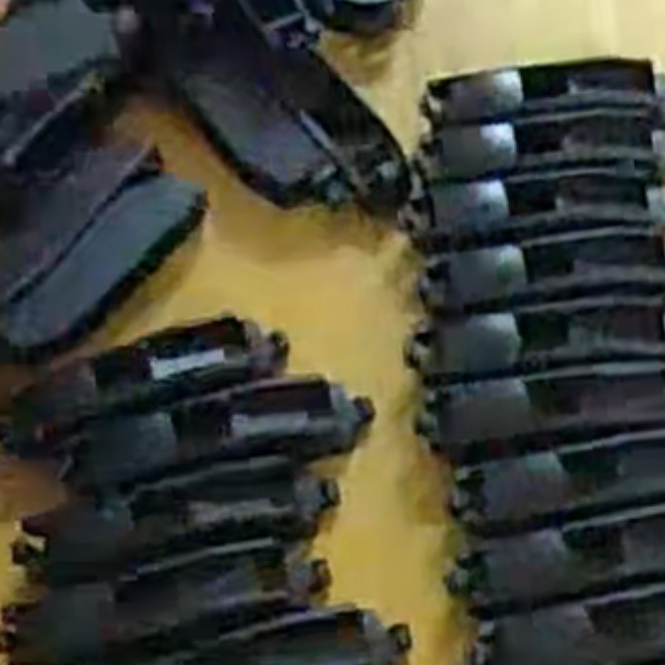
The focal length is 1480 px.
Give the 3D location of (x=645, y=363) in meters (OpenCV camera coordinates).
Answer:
(0.080, 0.008, 0.373)

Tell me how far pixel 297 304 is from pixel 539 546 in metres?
0.092

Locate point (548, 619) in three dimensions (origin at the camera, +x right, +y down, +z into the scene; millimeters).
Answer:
(50, 66, 343)

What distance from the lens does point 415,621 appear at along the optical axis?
35.4cm

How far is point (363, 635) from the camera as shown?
1.135 ft

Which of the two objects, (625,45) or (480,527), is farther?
(625,45)

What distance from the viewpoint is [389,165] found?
40.4cm

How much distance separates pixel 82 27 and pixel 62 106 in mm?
23

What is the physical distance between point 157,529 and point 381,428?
0.061 meters

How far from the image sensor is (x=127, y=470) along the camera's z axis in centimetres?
35.9

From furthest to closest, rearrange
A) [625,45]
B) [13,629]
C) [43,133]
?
[625,45]
[43,133]
[13,629]

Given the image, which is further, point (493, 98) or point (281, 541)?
point (493, 98)

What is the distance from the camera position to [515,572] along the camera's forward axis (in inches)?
13.65

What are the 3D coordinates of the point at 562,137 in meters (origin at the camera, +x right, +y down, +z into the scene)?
(0.063, -0.054, 0.403)

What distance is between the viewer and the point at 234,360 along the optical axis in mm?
377

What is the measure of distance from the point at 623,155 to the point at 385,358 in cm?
8.9

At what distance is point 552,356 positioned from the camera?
370mm

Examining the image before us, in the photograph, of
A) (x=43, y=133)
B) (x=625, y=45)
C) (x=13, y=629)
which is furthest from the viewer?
(x=625, y=45)

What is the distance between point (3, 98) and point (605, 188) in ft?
0.531

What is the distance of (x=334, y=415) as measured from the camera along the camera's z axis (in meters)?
0.372

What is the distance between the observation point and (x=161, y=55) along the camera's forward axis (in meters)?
0.403

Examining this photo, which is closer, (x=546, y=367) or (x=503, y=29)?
(x=546, y=367)
